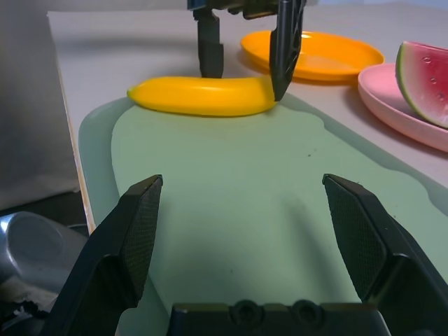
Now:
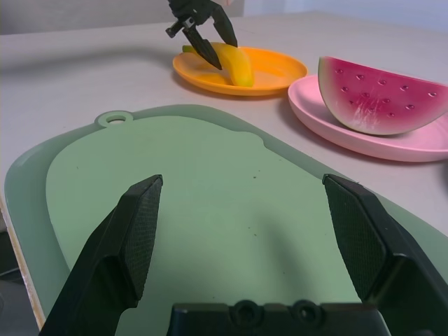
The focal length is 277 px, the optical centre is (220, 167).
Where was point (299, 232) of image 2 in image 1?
hidden
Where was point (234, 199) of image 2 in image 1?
[283, 175]
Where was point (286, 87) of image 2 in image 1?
[356, 73]
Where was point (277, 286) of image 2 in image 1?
[318, 265]
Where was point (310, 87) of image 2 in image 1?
[385, 75]
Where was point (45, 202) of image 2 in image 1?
[105, 152]
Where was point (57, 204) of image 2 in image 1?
[114, 154]
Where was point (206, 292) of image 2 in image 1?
[242, 255]
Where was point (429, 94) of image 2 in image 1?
out of view
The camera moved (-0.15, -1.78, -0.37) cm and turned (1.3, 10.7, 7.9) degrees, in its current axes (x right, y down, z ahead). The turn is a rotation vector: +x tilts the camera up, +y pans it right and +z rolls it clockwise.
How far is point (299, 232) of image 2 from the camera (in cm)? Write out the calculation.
Same point in image 1: hidden, so can't triangulate
Depth ≈ 18.3 cm
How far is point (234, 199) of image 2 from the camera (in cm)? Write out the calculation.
Same point in image 1: (283, 175)
Lens distortion: small
With the camera's turn undone = (283, 175) rotated by (-1.3, -10.7, -7.9) degrees = (231, 176)
Disparity in y = 176 − 199 = -23 px
Pixels from centre = 176 − 167 = 9 px
Depth = (focal length × move down − pixels from centre × move ahead) / disparity = (277 × (-1.78) − 9 × (-0.37)) / (-23) = (-493.06 − (-3.33)) / (-23) = -489.73 / (-23) = 21.3 cm
